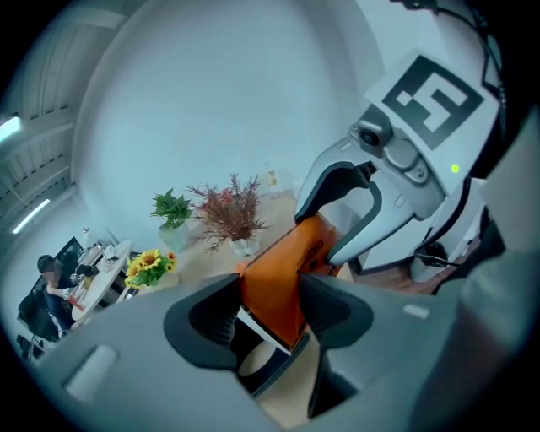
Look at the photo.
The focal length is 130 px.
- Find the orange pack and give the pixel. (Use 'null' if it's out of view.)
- (278, 278)
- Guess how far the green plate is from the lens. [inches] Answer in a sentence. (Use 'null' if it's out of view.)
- null
